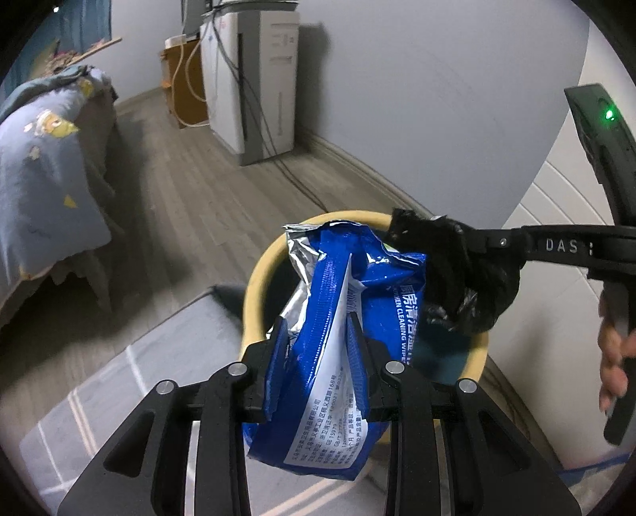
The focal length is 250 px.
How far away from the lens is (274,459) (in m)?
0.082

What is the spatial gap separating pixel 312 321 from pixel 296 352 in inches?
0.65

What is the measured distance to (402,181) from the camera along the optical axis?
64.3 cm

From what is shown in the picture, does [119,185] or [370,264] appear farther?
[119,185]

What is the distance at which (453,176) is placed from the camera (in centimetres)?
50.1

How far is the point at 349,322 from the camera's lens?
11.2 centimetres

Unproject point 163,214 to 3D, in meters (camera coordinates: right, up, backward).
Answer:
(-0.485, 0.149, -0.646)

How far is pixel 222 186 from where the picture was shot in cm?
73.6

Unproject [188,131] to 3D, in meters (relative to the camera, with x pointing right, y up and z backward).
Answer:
(-0.693, 0.697, -1.027)

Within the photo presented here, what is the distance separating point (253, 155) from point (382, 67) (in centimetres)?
53.8

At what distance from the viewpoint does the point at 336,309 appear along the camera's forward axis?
0.114 m

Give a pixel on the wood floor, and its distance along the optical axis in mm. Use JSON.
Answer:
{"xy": [198, 206], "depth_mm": 674}

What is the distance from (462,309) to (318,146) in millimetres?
835

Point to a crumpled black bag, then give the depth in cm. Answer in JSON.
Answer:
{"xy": [456, 270], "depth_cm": 16.4}

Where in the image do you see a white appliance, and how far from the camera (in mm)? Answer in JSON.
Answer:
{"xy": [254, 83], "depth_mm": 592}

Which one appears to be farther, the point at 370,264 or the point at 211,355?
the point at 211,355

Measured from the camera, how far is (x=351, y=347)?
4.02 inches

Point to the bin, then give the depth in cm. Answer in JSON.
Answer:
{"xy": [254, 286], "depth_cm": 22.8}

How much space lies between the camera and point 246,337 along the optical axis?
19.9 centimetres

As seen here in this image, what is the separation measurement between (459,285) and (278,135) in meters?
0.841

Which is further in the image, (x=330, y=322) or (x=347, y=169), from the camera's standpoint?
(x=347, y=169)
